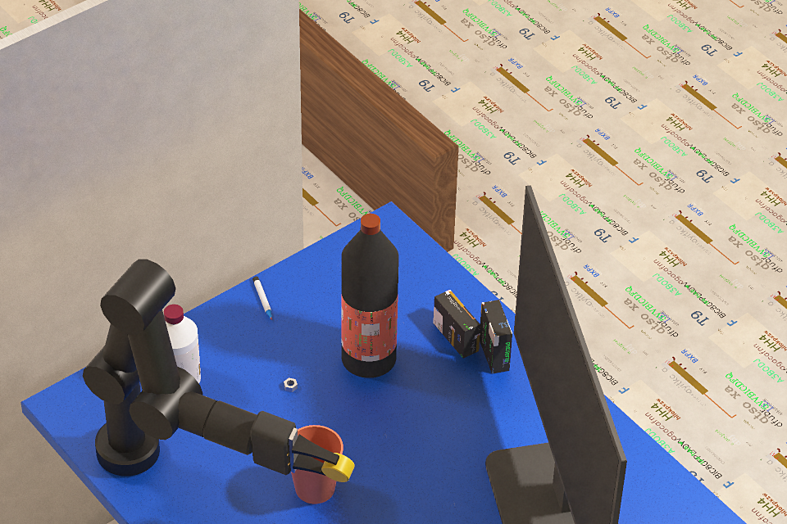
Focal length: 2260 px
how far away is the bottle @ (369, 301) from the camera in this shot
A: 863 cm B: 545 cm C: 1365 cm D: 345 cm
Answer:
D
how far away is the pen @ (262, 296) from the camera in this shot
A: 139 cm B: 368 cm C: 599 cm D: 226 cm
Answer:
B
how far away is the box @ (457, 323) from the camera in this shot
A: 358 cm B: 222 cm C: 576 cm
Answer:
A
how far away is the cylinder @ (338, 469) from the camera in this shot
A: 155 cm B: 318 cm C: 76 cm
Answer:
B
